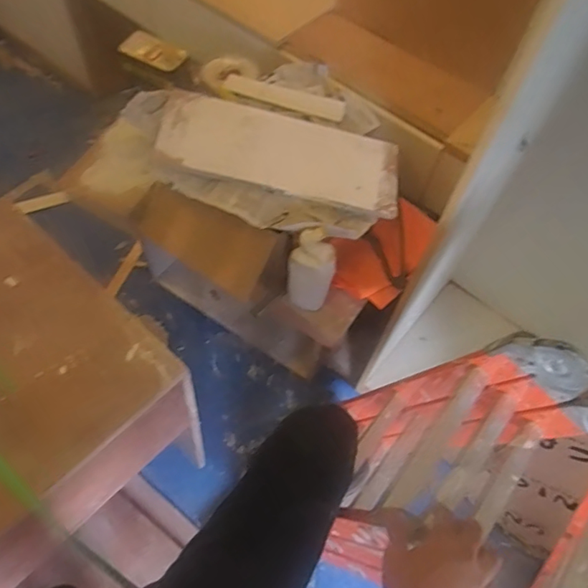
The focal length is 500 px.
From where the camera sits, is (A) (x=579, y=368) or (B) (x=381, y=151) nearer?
(A) (x=579, y=368)

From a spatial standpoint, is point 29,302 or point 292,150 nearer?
point 29,302

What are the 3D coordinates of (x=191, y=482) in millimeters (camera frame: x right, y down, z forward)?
(-330, 605, 1614)

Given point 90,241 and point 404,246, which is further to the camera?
point 90,241

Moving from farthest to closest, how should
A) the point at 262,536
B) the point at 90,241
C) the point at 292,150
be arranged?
the point at 90,241, the point at 292,150, the point at 262,536

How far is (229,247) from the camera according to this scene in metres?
1.133

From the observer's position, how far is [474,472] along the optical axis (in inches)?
28.60

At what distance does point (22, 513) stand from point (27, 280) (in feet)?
1.499

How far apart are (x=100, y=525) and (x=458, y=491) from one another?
113.3 centimetres

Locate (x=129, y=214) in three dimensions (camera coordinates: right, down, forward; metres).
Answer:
(-0.438, -0.211, 1.343)

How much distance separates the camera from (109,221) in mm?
2051

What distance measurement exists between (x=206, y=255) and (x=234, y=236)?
86 millimetres

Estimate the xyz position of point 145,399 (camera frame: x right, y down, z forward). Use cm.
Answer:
(-28.0, 19.9, 94.9)

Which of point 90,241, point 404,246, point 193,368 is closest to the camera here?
point 404,246

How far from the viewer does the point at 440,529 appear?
0.525 meters

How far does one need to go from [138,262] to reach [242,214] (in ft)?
3.485

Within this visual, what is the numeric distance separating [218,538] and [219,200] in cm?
65.2

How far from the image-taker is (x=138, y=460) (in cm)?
109.3

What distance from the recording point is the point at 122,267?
1.953 m

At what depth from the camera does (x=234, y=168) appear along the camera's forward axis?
3.561ft

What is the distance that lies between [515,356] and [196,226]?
75.2cm

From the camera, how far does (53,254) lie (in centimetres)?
106.6

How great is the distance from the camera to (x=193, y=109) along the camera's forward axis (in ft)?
3.615
